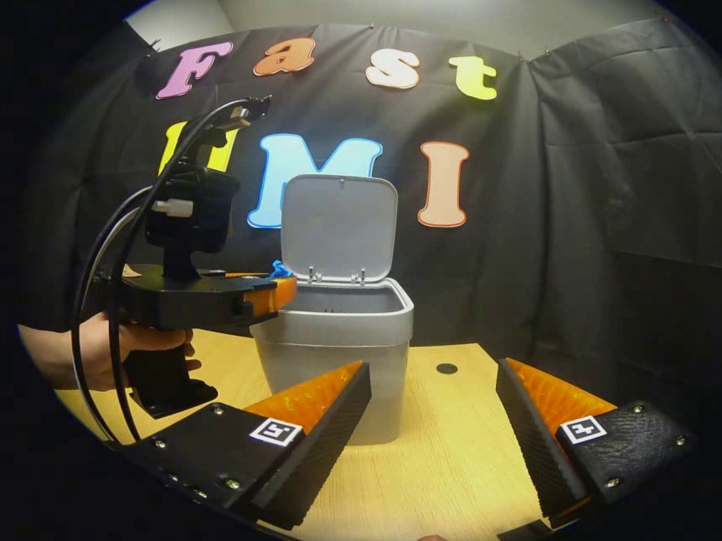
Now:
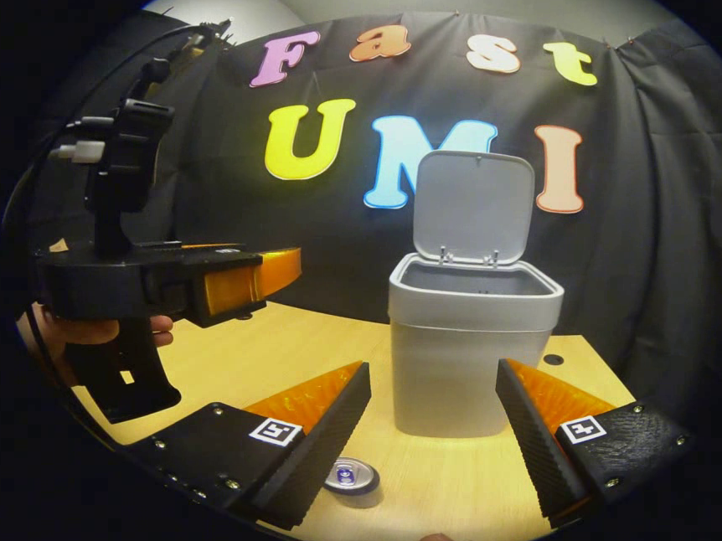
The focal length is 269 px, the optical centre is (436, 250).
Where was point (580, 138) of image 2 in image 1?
[467, 153]
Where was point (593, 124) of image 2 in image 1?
[483, 139]
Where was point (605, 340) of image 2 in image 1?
[504, 346]
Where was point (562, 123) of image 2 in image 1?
[450, 139]
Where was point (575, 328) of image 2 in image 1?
[471, 336]
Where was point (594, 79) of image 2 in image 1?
[494, 94]
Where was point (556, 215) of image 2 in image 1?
[439, 229]
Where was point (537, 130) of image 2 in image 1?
[423, 146]
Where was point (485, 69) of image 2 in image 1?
[381, 84]
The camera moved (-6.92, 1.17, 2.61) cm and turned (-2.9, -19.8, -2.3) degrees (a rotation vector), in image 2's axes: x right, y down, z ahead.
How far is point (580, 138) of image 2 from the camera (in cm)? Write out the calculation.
Same point in image 1: (467, 153)
Lens distortion: too large to triangulate
Estimated depth ≈ 68.6 cm
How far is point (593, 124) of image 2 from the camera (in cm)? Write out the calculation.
Same point in image 1: (483, 139)
Lens distortion: too large to triangulate
Estimated depth ≈ 67.8 cm
